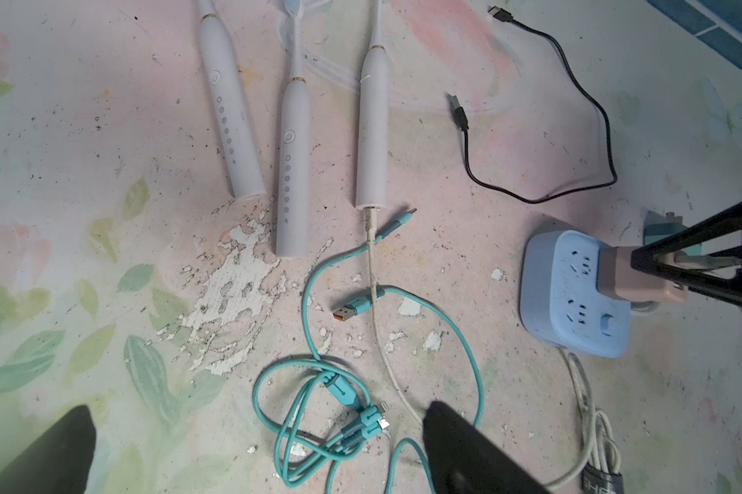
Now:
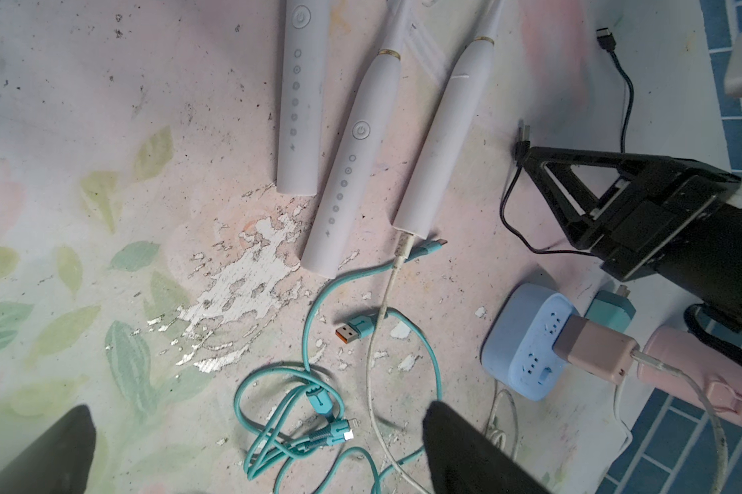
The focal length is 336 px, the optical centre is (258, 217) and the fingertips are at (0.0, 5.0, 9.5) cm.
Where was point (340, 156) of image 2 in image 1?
[281, 162]
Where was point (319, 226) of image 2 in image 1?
[280, 219]
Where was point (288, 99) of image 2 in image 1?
[223, 131]
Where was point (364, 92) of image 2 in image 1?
[285, 111]
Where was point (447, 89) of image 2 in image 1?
[361, 91]
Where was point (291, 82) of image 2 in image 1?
[221, 119]
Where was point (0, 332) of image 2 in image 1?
[42, 357]
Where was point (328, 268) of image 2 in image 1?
[297, 251]
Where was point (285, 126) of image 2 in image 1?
[227, 151]
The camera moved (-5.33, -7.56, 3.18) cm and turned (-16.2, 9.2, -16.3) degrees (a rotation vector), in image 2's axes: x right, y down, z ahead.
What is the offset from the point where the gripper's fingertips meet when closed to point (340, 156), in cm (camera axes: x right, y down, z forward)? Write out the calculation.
Match in image 1: (281, 162)
Lens distortion: small
Without the rotation = (281, 162) rotated by (16.2, -9.2, 16.3) degrees = (257, 60)
Shift in y = 60 - 156 = -96 px
Pixels from centre = 60 - 217 = -157 px
Depth = (focal length * move down - pixels from centre * move ahead) / shift = (336 * (-7.56) - (-157) * 3.18) / (-96) = (-2540.16 - (-499.26)) / (-96) = -2040.9 / (-96) = 21.3 cm
Right of the camera: about 5.2 cm
Down from the camera: about -3.6 cm
Offset = (right, down, depth) - fingertips = (5.2, -3.6, 21.3) - (0.0, 5.0, 9.5) = (5.2, -8.6, 11.8) cm
Between the fingers? no
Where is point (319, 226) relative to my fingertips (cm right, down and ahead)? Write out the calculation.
Match in image 1: (280, 219)
Lens distortion: small
Without the rotation = (280, 219) rotated by (16.2, -9.2, 16.3) degrees = (239, 121)
Shift in y = 121 - 226 = -105 px
Pixels from centre = 121 - 217 = -96 px
Depth = (focal length * move down - pixels from centre * move ahead) / shift = (336 * (-7.56) - (-96) * 3.18) / (-105) = (-2540.16 - (-305.28)) / (-105) = -2234.88 / (-105) = 21.3 cm
Right of the camera = (x - centre x) * depth / focal length = (319 - 258) * 21.3 / 336 = 3.9 cm
Down from the camera = (y - centre y) * depth / focal length = (226 - 217) * 21.3 / 336 = 0.6 cm
Offset = (right, down, depth) - fingertips = (3.9, 0.6, 21.3) - (0.0, 5.0, 9.5) = (3.9, -4.4, 11.8) cm
Between the fingers? no
